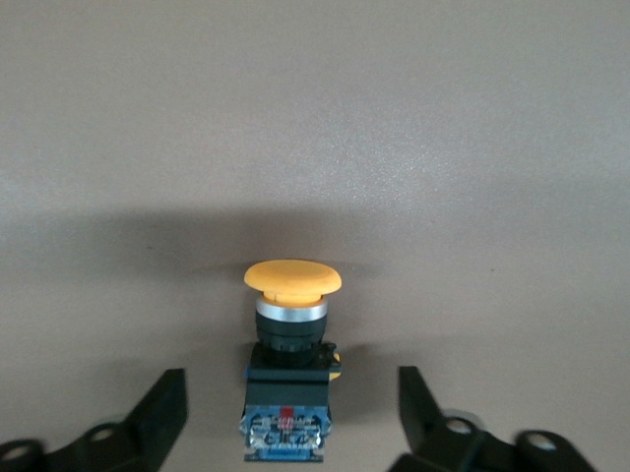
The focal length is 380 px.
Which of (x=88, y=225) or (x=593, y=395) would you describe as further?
(x=593, y=395)

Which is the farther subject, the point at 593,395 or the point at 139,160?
the point at 593,395

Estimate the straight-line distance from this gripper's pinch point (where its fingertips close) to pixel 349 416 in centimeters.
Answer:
3.9

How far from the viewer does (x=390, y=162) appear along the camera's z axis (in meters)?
0.169

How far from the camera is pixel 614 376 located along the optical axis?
0.184 m

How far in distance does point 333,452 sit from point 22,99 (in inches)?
8.19

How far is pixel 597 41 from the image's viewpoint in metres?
0.169

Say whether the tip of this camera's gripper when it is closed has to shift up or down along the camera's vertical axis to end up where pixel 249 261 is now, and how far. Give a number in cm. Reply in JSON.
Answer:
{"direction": "up", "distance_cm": 4.9}

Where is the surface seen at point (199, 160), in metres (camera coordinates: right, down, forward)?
(-0.051, -0.033, 0.164)

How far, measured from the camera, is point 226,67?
0.529ft

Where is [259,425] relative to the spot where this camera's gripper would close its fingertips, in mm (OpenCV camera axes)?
(-12, 15, -13)

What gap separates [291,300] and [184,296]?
5.2 centimetres

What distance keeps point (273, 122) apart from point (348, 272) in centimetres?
7.4

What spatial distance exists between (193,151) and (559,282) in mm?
178

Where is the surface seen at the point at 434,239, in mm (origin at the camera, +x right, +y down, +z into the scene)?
(53, 1, 173)

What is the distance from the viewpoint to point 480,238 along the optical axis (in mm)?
174

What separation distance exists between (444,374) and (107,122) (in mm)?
188

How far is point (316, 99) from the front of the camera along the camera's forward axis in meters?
0.164

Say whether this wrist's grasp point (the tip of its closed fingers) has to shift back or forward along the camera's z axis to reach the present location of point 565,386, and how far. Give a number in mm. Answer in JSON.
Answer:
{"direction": "forward", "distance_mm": 19}

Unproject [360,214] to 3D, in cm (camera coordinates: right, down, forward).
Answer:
(1.9, -1.0, 17.0)

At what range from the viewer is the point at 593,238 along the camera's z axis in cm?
17.7

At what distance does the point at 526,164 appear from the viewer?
0.565 ft

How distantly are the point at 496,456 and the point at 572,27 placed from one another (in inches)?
7.04

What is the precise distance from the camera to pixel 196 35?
0.159 metres
